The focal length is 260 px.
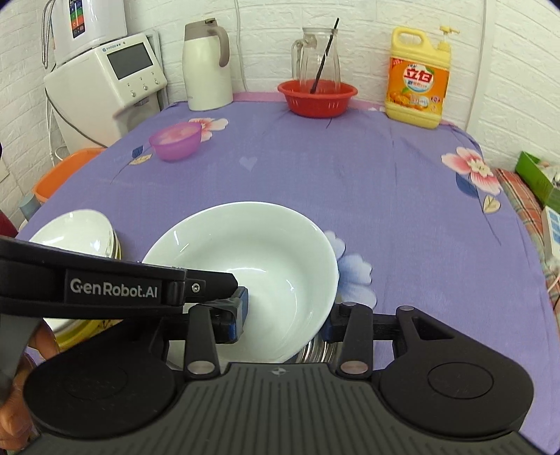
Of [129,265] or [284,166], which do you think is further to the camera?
[284,166]

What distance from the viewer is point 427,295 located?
0.22m

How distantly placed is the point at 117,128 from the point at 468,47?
3.322ft

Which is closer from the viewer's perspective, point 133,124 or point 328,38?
point 328,38

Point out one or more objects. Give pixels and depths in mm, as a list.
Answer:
- white appliance (104,88): 531 mm

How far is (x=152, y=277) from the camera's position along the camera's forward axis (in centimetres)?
7.4

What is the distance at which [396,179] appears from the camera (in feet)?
1.18

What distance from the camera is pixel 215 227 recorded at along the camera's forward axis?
0.15 meters

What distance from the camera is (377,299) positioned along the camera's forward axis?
0.729 ft

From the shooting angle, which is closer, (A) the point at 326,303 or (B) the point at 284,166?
(A) the point at 326,303

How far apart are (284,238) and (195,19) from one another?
2.612 ft

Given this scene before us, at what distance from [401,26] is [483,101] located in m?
0.30

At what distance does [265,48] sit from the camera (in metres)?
0.60

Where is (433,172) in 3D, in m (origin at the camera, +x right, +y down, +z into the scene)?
(0.252, -0.092, 0.370)

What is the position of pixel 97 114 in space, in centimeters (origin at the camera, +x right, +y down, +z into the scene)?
(-56.5, -35.2, 60.4)

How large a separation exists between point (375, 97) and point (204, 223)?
653mm

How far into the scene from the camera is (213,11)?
537mm

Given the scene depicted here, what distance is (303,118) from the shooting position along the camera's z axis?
0.54 metres
